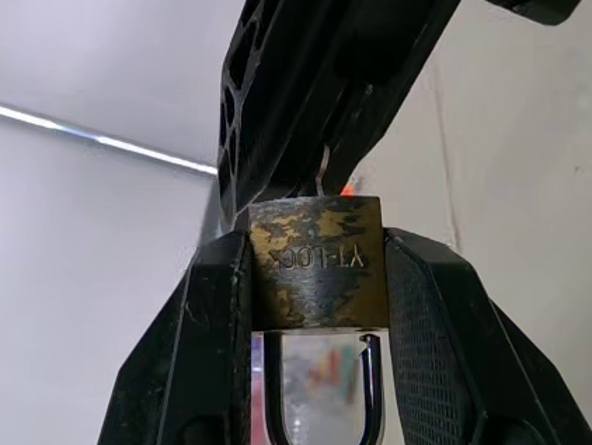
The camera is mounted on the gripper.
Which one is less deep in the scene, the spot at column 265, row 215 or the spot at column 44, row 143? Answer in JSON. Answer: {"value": "spot at column 265, row 215"}
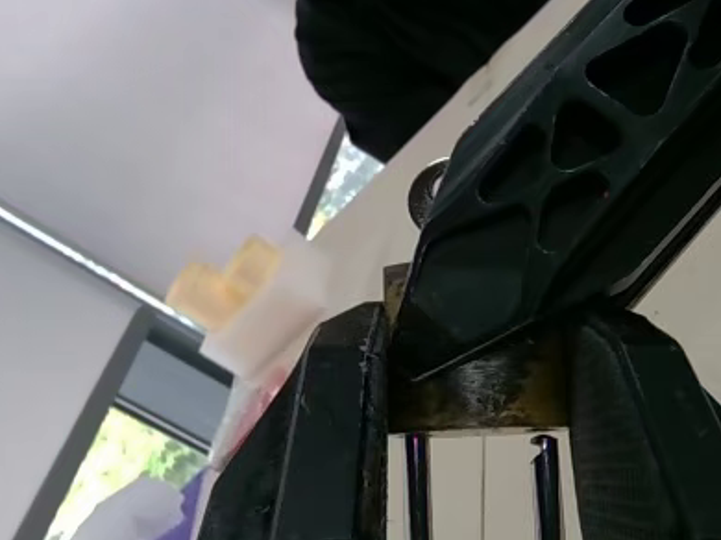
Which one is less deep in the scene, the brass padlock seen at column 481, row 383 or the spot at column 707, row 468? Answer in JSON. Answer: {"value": "spot at column 707, row 468"}
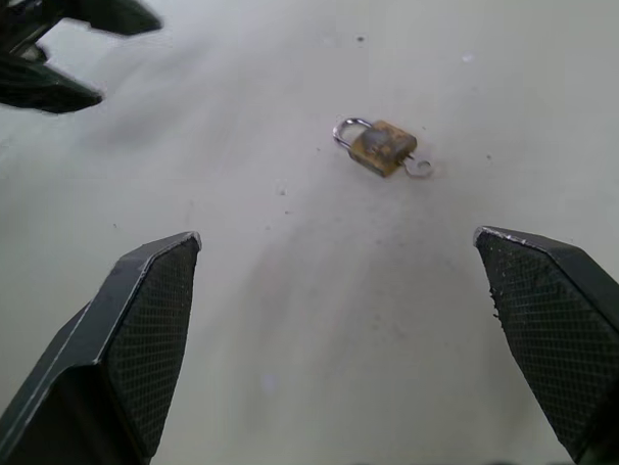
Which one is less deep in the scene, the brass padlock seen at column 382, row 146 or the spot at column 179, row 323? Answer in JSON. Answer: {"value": "spot at column 179, row 323"}
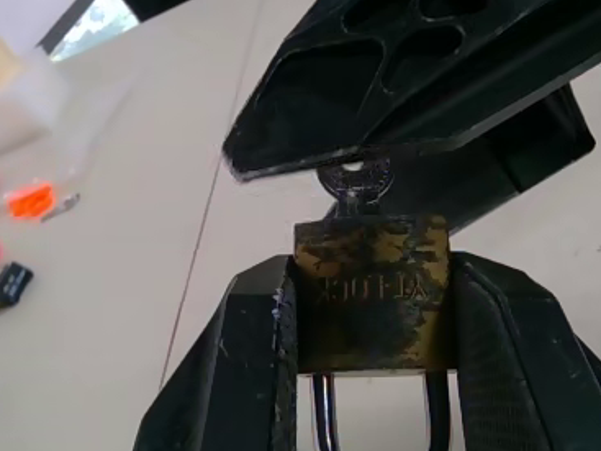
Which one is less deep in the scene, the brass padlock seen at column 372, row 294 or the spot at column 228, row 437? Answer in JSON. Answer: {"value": "spot at column 228, row 437"}
